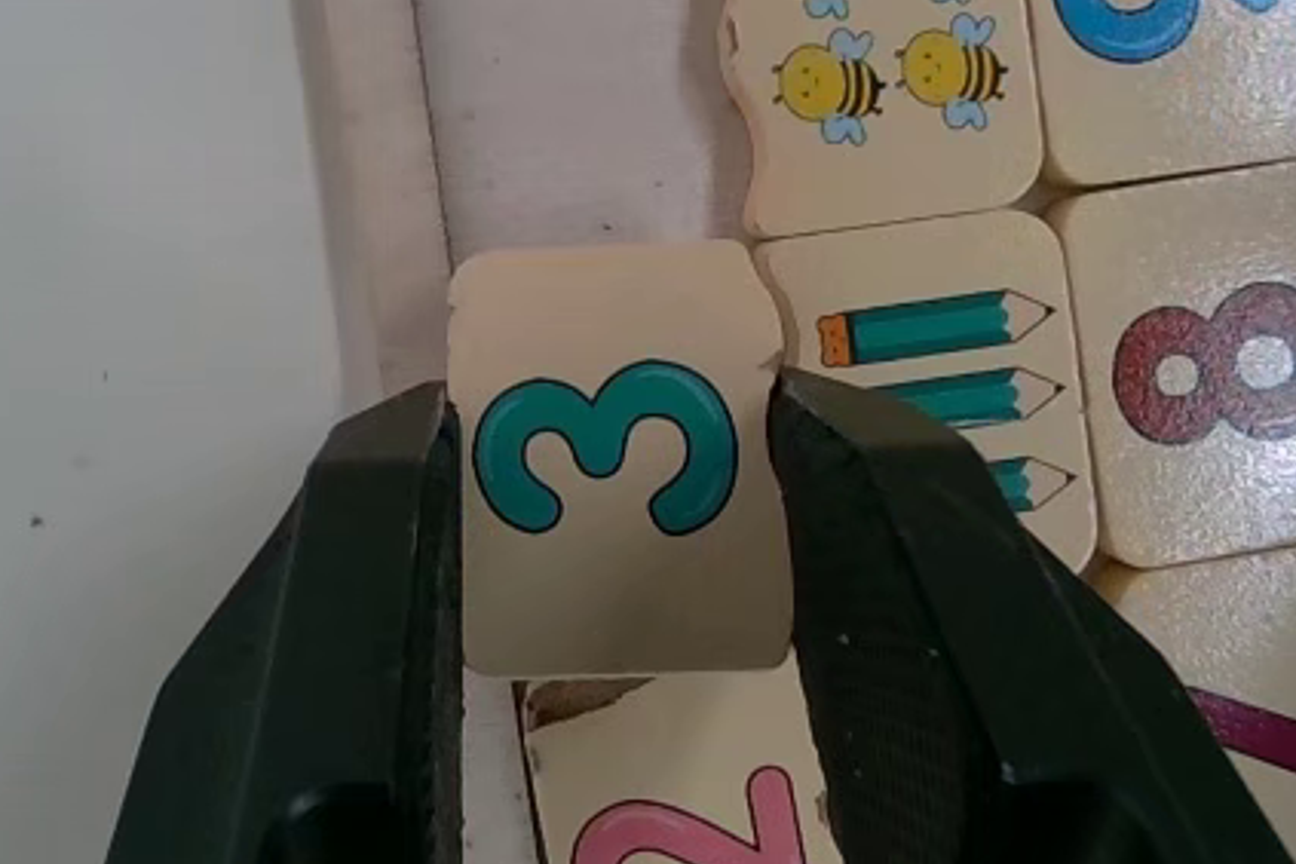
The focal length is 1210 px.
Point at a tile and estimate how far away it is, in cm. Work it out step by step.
Position in the image: (1230, 412)
Opposite edges: (1195, 177), (1254, 547)
Size in pixels = sqrt((1254 - 1195)^2 + (547 - 177)^2) = 375 px
Actual size ≈ 3.4 cm
Distance = focal length * actual size / size in pixels = 1210 * 3.4 / 375 = 11.0 cm
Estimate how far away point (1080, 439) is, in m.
0.109
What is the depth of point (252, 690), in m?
0.065
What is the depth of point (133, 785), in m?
0.061
